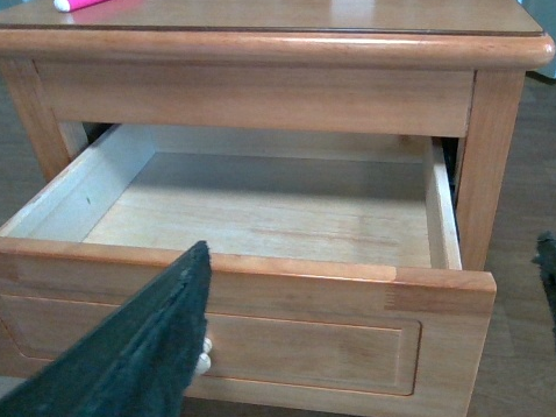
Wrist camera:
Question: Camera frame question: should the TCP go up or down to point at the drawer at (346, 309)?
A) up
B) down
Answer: B)

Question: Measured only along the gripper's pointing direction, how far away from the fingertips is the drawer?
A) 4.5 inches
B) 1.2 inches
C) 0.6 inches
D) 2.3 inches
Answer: A)

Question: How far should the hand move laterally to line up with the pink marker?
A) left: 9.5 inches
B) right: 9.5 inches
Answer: A)

